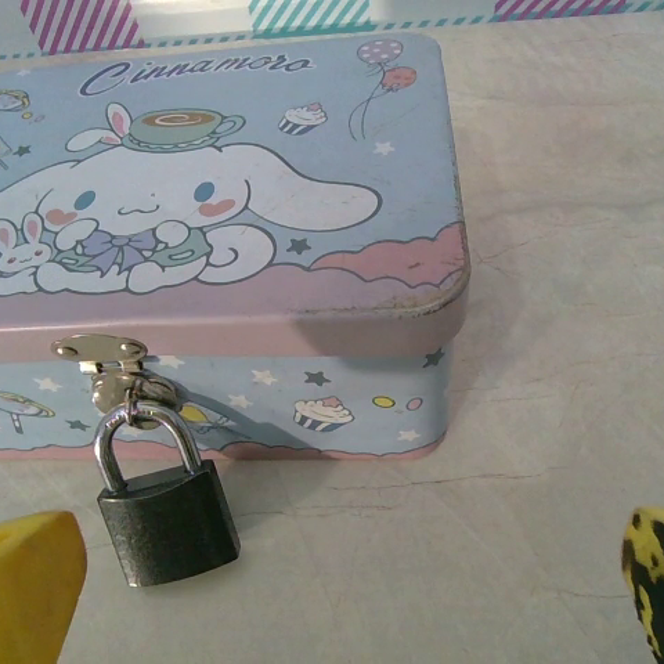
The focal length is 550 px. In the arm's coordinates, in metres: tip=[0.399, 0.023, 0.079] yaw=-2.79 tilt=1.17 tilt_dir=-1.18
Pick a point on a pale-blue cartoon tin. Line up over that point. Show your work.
Pale-blue cartoon tin: at (184, 180)
Spot straight below the gripper: (374, 629)
Offset right in the image ≈ -0.045 m
Offset up in the image ≈ 0.098 m
Image right, in the arm's axes = (cos(yaw), sin(yaw)) = (cos(-2.79), sin(-2.79)) = (-0.939, -0.344)
Image up, in the arm's axes = (-sin(yaw), cos(yaw)) = (0.344, -0.939)
Move = offset right · image right + offset up · image up = -0.045 · (-0.939, -0.344) + 0.098 · (0.344, -0.939) = (0.076, -0.077) m
New position = tip + move = (0.399, 0.023) + (0.076, -0.077) = (0.475, -0.054) m
Distance to move = √(0.076² + (-0.077)²) = 0.108 m
Lined up already (within 0.02 m)? 0.108 ≥ 0.02, so no
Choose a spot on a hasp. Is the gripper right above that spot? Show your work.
Hasp: at (103, 356)
Spot straight below the gripper: (374, 629)
Offset right in the image ≈ -0.060 m
Offset up in the image ≈ 0.048 m
Image right, in the arm's axes = (cos(yaw), sin(yaw)) = (cos(-2.79), sin(-2.79)) = (-0.939, -0.344)
Image up, in the arm's axes = (-sin(yaw), cos(yaw)) = (0.344, -0.939)
Move = offset right · image right + offset up · image up = -0.060 · (-0.939, -0.344) + 0.048 · (0.344, -0.939) = (0.073, -0.024) m
New position = tip + move = (0.399, 0.023) + (0.073, -0.024) = (0.472, -0.001) m
Distance to move = √(0.073² + (-0.024)²) = 0.077 m
Lined up (within 0.02 m)? 0.077 ≥ 0.02, so no
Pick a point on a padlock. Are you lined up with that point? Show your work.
Padlock: at (166, 519)
Spot straight below the gripper: (374, 629)
Offset right in the image ≈ -0.054 m
Offset up in the image ≈ 0.024 m
Image right, in the arm's axes = (cos(yaw), sin(yaw)) = (cos(-2.79), sin(-2.79)) = (-0.939, -0.344)
Image up, in the arm's axes = (-sin(yaw), cos(yaw)) = (0.344, -0.939)
Move = offset right · image right + offset up · image up = -0.054 · (-0.939, -0.344) + 0.024 · (0.344, -0.939) = (0.059, -0.004) m
New position = tip + move = (0.399, 0.023) + (0.059, -0.004) = (0.458, 0.019) m
Distance to move = √(0.059² + (-0.004)²) = 0.059 m
Lined up (within 0.02 m)? 0.059 ≥ 0.02, so no
